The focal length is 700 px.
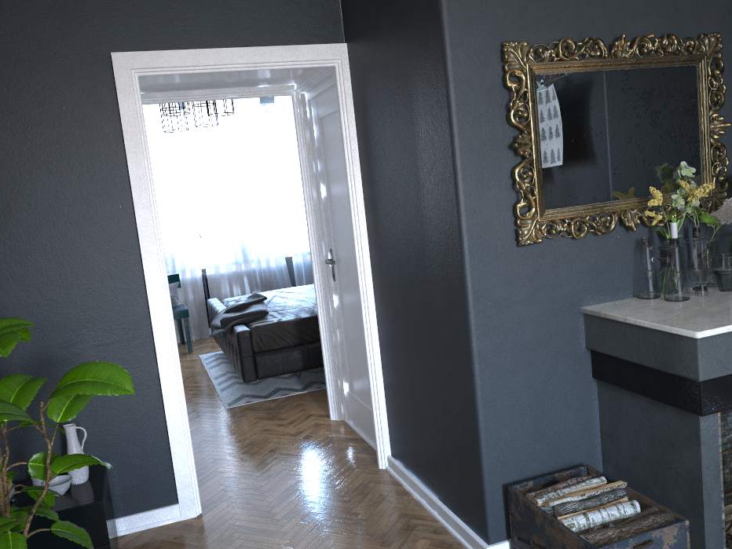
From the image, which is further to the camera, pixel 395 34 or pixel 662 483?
pixel 395 34

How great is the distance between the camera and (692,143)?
2.92 m

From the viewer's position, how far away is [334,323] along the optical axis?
459 cm

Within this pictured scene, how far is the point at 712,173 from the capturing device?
2.95 meters

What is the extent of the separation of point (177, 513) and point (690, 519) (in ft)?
7.71

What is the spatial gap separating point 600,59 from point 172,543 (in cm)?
283

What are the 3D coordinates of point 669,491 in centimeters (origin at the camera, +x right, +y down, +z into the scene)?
(112, 80, 257)

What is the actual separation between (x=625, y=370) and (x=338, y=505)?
62.4 inches

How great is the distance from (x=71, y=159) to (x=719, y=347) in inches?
110

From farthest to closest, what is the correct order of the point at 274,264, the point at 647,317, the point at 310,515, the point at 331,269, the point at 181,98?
the point at 274,264, the point at 331,269, the point at 181,98, the point at 310,515, the point at 647,317

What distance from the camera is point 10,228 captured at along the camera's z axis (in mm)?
3151

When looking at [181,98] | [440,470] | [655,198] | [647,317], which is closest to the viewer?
[647,317]

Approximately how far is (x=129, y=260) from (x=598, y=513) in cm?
232

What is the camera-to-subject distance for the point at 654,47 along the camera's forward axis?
2.79 meters

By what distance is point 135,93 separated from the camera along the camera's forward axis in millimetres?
3250

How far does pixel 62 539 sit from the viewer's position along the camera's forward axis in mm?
2835

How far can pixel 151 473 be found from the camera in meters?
3.45

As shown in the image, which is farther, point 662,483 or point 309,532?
point 309,532

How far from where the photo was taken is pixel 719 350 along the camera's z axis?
2.30 meters

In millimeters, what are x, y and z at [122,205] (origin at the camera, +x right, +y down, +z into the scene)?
(-1152, -327, 3297)

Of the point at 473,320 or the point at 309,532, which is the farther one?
the point at 309,532

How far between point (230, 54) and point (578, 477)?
8.06ft

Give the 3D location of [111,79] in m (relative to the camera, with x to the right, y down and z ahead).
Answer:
(-1.18, -0.90, 3.23)
